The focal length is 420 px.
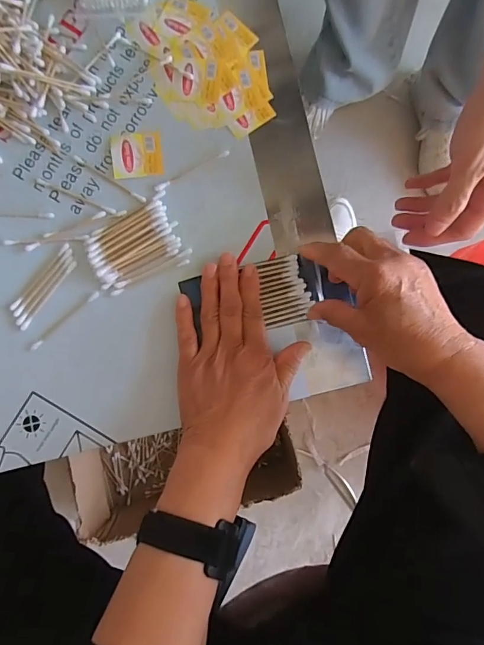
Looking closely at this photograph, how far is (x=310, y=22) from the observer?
892 millimetres

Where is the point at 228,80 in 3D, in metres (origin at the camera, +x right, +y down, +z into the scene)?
(-0.012, -0.216, 0.373)

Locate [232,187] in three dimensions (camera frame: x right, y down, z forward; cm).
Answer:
(-0.9, -12.1, 37.3)

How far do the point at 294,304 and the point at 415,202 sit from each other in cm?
14.1

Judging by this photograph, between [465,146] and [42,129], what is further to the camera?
[42,129]

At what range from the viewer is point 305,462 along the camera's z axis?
80.8 centimetres

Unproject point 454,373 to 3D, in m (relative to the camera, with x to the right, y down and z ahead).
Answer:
(0.140, 0.034, 0.275)

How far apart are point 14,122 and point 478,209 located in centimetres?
38.8

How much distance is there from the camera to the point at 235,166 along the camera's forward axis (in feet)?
1.227

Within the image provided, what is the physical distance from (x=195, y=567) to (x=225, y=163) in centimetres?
31.8

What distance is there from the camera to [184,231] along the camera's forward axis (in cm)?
36.4

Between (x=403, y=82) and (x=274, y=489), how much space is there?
850 mm

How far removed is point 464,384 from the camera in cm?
27.2

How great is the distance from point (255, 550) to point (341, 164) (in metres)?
0.780

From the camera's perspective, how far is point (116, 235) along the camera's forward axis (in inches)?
14.03

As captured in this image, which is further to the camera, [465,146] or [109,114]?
[109,114]

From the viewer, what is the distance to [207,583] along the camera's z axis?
27.0 centimetres

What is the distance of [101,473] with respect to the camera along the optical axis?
2.455 feet

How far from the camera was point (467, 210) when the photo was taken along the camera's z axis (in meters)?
0.322

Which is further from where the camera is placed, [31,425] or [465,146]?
[31,425]

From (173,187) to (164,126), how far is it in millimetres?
57
